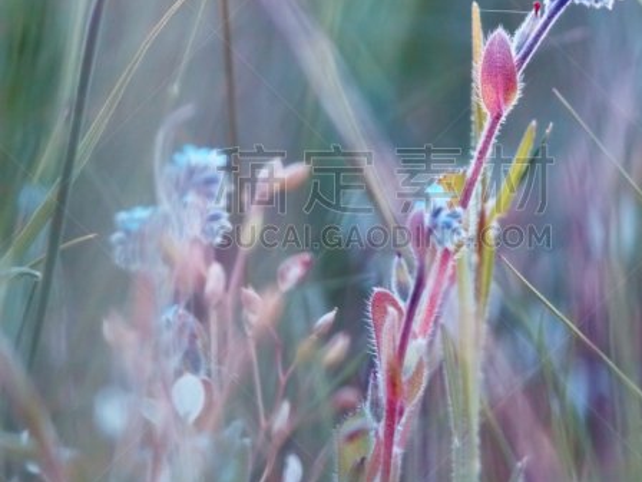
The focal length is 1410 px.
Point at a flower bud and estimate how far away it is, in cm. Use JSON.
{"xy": [499, 75], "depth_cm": 15.3}
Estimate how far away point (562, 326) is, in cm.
17.5
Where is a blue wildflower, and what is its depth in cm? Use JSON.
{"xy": [175, 210], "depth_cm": 16.1}
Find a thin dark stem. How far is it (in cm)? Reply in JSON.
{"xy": [72, 147], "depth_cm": 15.7}
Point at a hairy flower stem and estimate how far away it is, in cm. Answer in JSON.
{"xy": [465, 422], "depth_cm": 15.4}
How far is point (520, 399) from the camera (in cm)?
16.9
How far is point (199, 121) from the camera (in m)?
0.177
